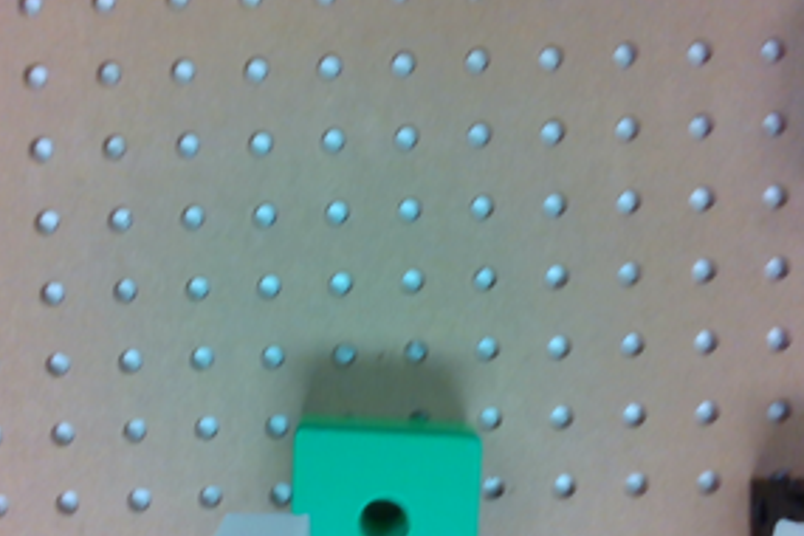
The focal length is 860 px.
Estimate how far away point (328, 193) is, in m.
0.30
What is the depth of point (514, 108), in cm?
29.9
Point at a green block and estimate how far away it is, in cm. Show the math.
Position in the image: (387, 489)
Endpoints: (295, 512), (478, 520)
Size in the image = √((478 - 295)² + (520 - 512)²) = 183 px
Physical size ≈ 5.9 cm
Depth = focal length · physical size / size in the image = 860 · 5.9 / 183 = 27.7 cm
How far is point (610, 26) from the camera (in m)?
0.30
